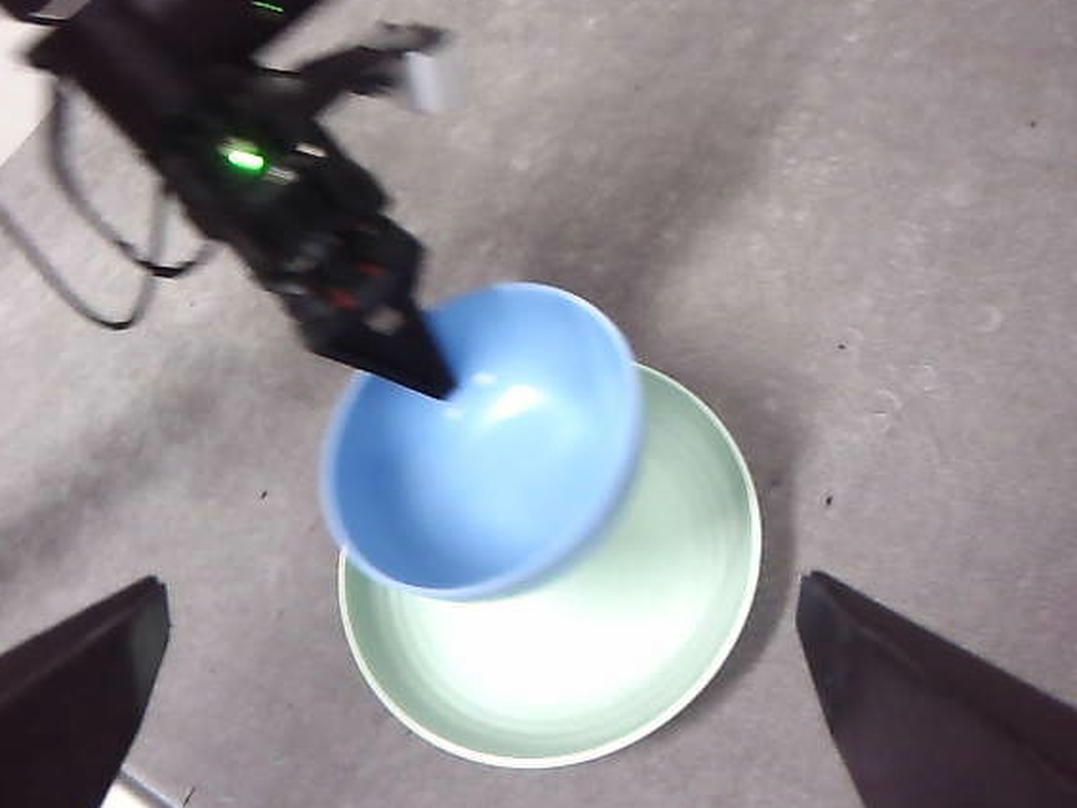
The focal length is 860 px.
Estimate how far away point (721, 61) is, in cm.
55.0
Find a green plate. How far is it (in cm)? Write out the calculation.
Position in the image: (549, 675)
Edges: (389, 710), (752, 485)
Span in the image = √((752 - 389)² + (710 - 485)²) = 427 px
True span ≈ 18.6 cm
Distance = focal length × true span / span in the image = 860 × 18.6 / 427 = 37.5 cm
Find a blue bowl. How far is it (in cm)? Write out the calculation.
Position in the image: (469, 494)
Edges: (352, 562), (621, 333)
Span in the image = √((621 - 352)² + (562 - 333)²) = 353 px
True span ≈ 13.4 cm
Distance = focal length × true span / span in the image = 860 × 13.4 / 353 = 32.6 cm
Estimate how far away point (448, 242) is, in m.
0.550
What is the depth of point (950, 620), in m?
0.345
